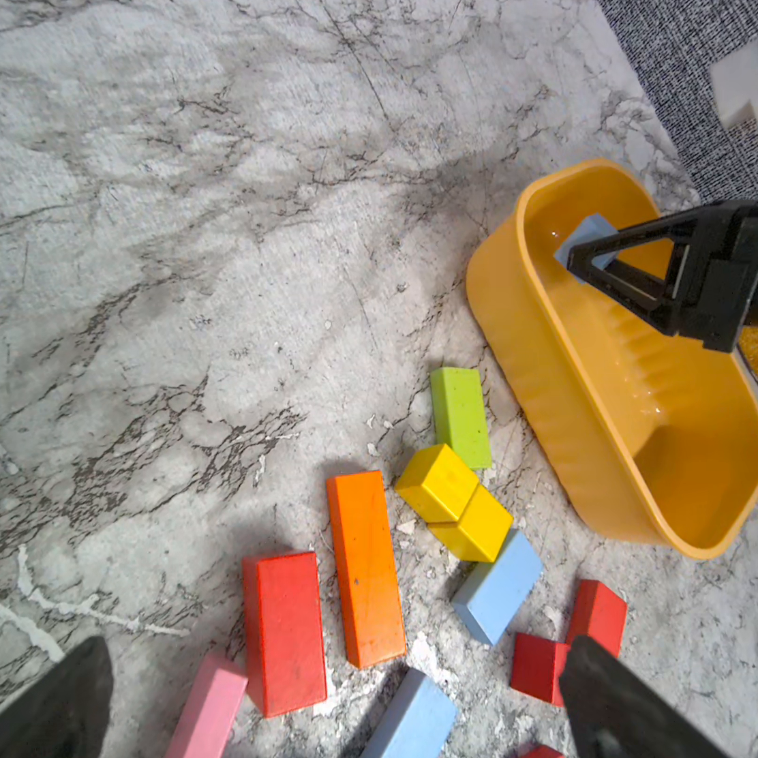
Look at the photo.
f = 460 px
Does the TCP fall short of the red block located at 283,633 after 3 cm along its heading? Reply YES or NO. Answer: YES
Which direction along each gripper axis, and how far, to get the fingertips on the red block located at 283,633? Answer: 1.9 cm left, 8.2 cm down, 6.8 cm forward
